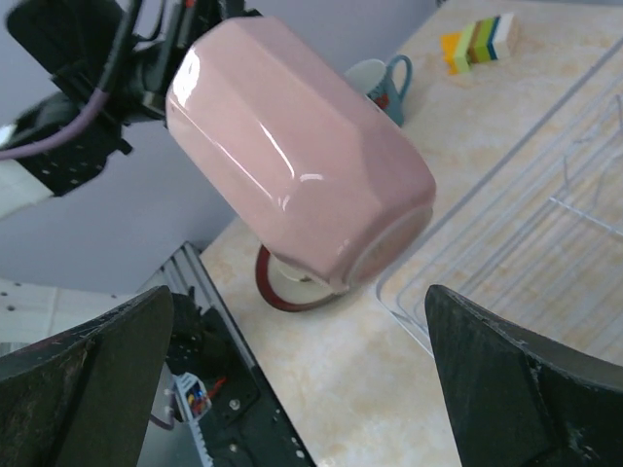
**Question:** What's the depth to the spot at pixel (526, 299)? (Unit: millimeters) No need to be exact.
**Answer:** 440 millimeters

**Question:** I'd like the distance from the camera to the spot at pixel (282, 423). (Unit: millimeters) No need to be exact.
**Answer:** 518 millimeters

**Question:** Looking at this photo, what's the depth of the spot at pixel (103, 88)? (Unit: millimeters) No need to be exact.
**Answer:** 302 millimeters

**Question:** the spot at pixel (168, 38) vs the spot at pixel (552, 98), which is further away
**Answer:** The spot at pixel (552, 98)

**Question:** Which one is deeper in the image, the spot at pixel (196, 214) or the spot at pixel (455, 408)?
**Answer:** The spot at pixel (196, 214)

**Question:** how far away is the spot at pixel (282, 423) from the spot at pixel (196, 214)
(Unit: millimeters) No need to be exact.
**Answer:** 467 millimeters

